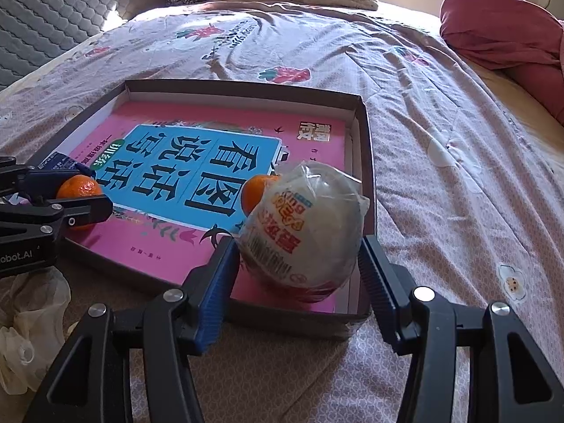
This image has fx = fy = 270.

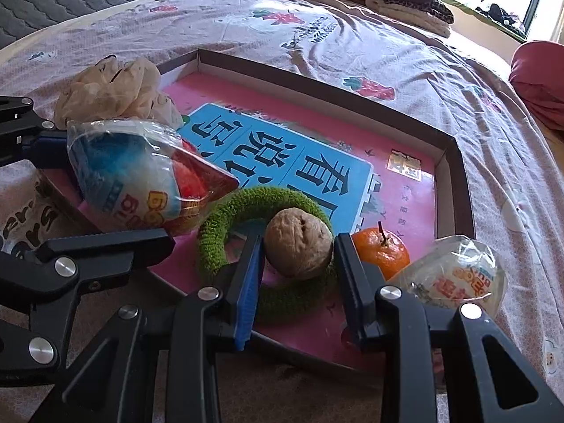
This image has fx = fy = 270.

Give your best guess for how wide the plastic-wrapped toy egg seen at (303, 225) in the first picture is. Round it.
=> 5 centimetres
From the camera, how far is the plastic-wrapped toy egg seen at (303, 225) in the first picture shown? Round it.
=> 10 centimetres
